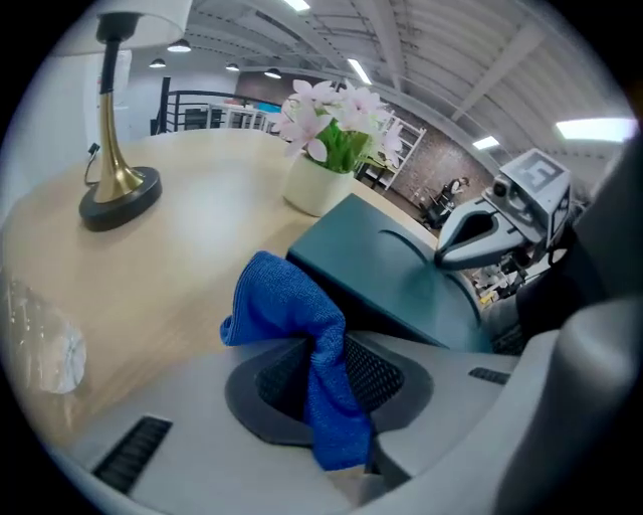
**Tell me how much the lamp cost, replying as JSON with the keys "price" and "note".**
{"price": null, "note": "The photo can't show what the lamp cost."}

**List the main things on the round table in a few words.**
Lamp, potted flowers, green box, clear object, cloth

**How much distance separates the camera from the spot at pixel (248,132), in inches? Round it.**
20 inches from the camera.

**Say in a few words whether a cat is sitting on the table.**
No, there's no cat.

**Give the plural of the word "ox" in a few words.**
The plural is "oxen".

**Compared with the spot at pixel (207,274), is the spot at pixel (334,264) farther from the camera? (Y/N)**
N

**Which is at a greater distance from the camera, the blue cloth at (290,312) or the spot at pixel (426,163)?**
Farther: the spot at pixel (426,163)

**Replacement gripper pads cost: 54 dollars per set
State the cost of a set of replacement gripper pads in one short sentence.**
A set of replacement gripper pads costs 54 dollars.

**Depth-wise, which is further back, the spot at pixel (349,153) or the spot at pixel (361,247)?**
My answer is the spot at pixel (349,153).

